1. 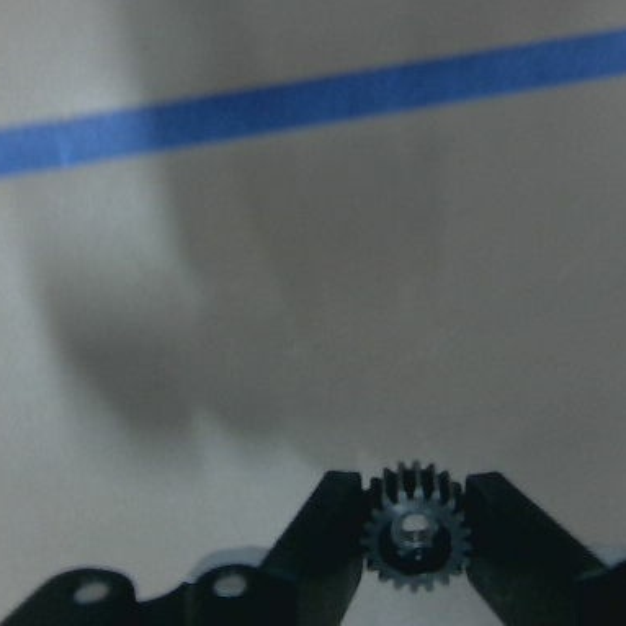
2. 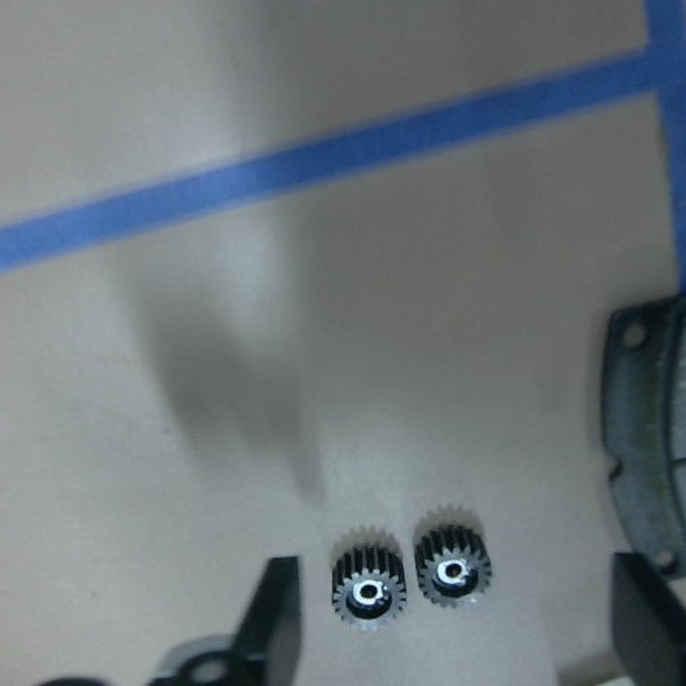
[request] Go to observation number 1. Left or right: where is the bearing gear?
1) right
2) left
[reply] 1
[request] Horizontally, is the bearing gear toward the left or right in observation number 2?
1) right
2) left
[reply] 1
